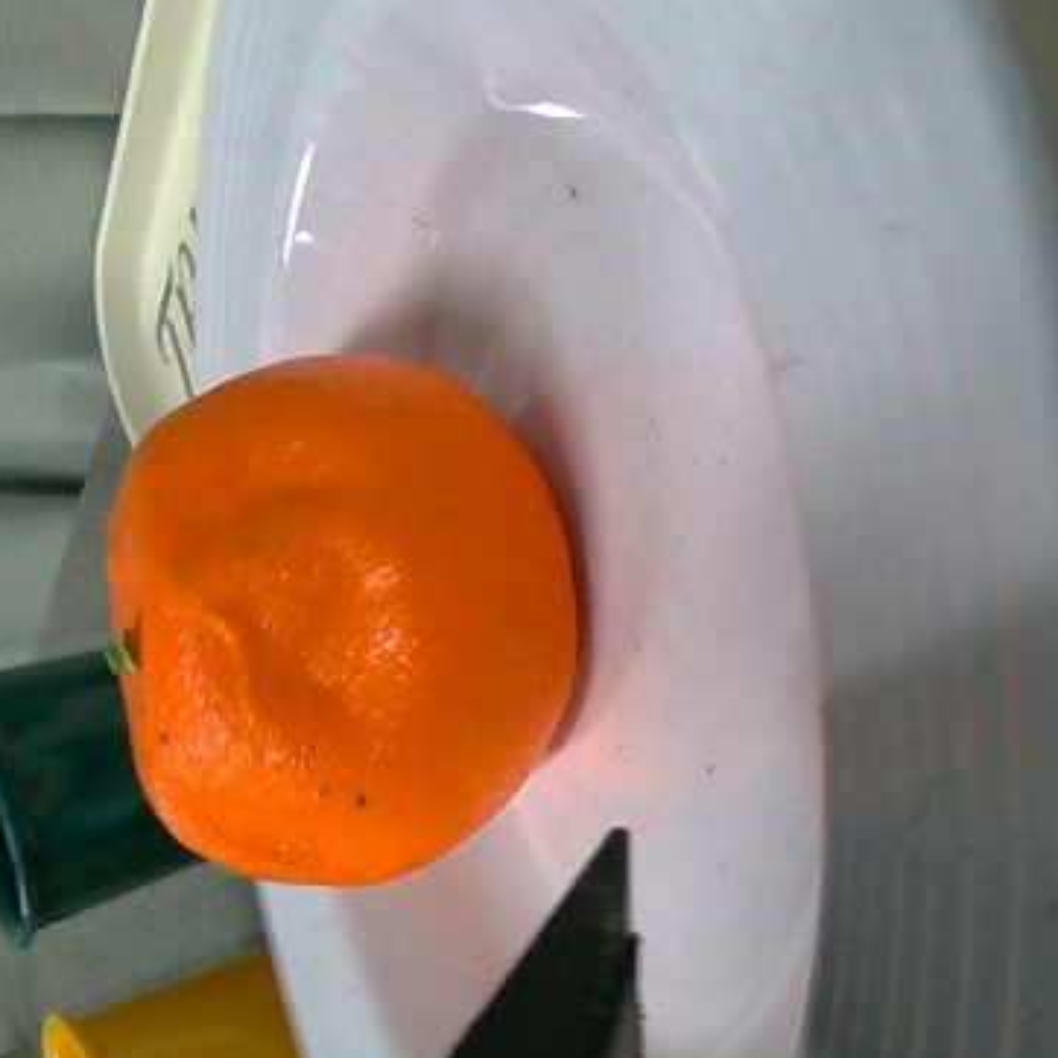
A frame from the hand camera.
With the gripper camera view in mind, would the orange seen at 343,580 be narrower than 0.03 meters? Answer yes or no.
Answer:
No
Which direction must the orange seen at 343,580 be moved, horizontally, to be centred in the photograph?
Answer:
Right
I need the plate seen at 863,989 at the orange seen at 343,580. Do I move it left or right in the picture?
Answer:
Left
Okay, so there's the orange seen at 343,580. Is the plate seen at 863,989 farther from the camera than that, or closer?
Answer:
Closer
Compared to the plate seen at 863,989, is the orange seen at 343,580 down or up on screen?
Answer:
Up
